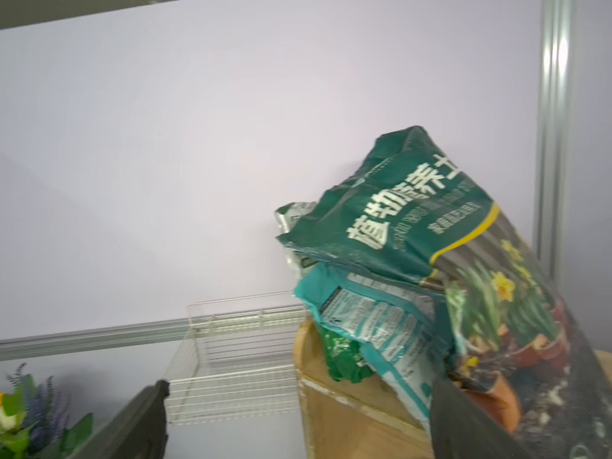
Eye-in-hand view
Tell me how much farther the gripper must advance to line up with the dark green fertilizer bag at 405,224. approx. 16.2 cm
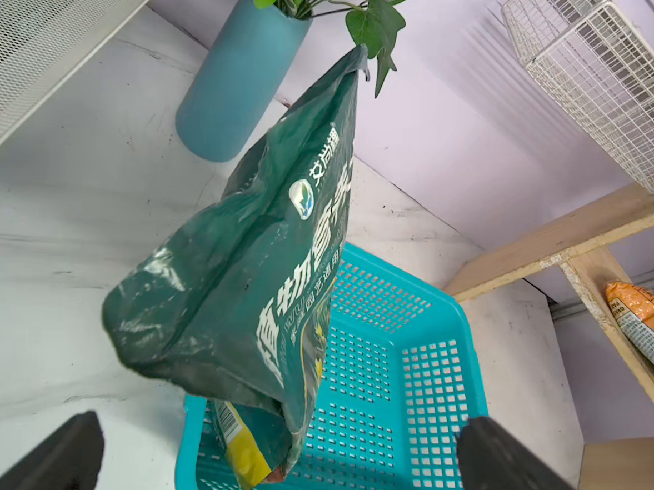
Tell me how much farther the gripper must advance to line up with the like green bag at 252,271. approx. 5.3 cm
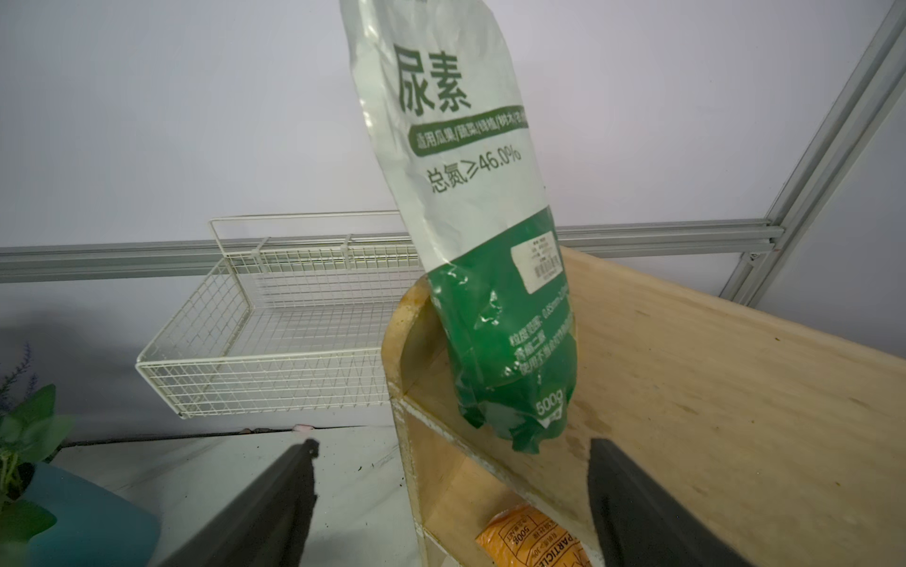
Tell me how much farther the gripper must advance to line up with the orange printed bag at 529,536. approx. 9.0 cm
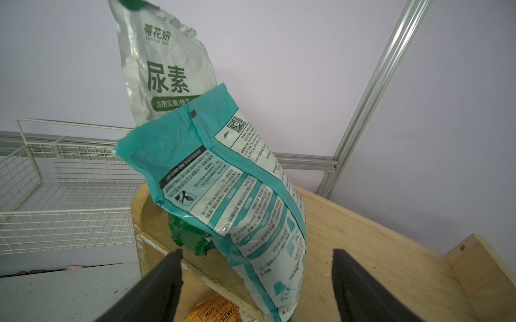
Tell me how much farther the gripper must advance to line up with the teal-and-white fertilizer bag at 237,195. approx. 5.0 cm
